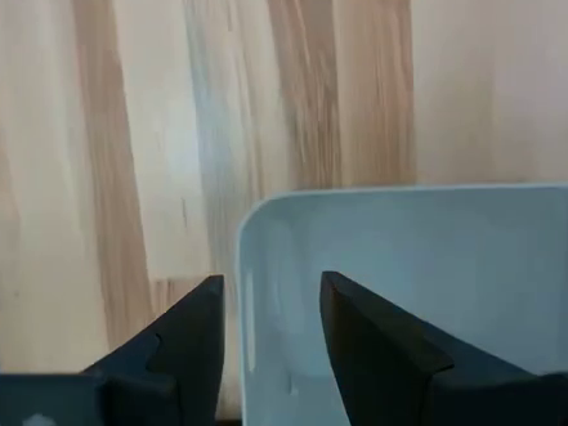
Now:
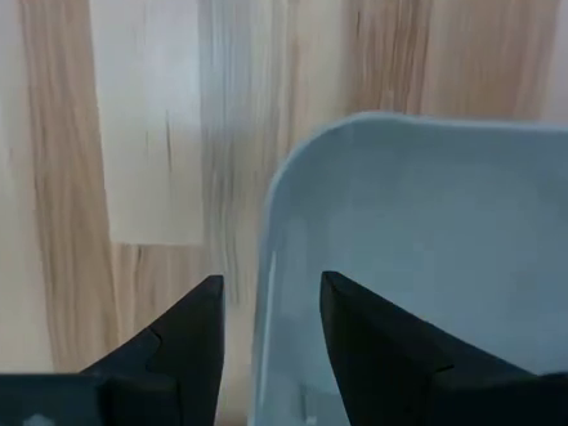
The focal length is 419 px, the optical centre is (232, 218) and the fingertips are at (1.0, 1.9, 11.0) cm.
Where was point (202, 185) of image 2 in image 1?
[207, 235]
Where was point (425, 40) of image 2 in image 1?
[338, 135]
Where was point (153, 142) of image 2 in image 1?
[174, 207]
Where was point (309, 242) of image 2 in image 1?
[279, 267]
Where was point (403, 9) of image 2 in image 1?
[321, 119]
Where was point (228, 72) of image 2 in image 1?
[218, 161]
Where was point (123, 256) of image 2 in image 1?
[158, 290]
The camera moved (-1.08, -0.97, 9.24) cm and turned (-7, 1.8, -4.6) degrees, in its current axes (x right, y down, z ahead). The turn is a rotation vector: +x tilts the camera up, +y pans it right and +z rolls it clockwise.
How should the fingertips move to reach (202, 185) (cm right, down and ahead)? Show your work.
Match in image 1: (207, 235)
Lens distortion: small
With the camera's turn undone = (207, 235) rotated by (7, -1.8, 4.6) degrees = (194, 181)
Shift in x = 194 − 202 = -8 px, too small to triangulate
Depth by eye ≈ 17.8 cm
Right of the camera = (x − centre x) × depth ÷ focal length = (202 − 232) × 17.8 ÷ 419 = -1.3 cm
Down from the camera = (y − centre y) × depth ÷ focal length = (185 − 218) × 17.8 ÷ 419 = -1.4 cm
From the fingertips = (right, down, depth) − fingertips = (-1.3, -1.4, 17.8) − (1.0, 1.9, 11.0) = (-2.3, -3.3, 6.8) cm
Between the fingers? no
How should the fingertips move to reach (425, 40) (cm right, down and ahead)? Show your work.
Match in image 1: (338, 135)
Lens distortion: small
With the camera's turn undone = (338, 135) rotated by (7, -1.8, 4.6) degrees = (336, 90)
Shift in x = 336 − 425 = -89 px
Pixels from centre = 336 − 232 = 104 px
Depth = (focal length × move right − pixels from centre × move ahead) ÷ shift = (419 × (-1.08) − 104 × 9.24) ÷ (-89) = (-452.52 − 960.96) ÷ (-89) = -1413.48 ÷ (-89) = 15.9 cm
Right of the camera ≈ 7.4 cm
Down from the camera ≈ -6.8 cm
From the fingertips = (right, down, depth) − fingertips = (7.4, -6.8, 15.9) − (1.0, 1.9, 11.0) = (6.4, -8.7, 4.9) cm
Between the fingers? no
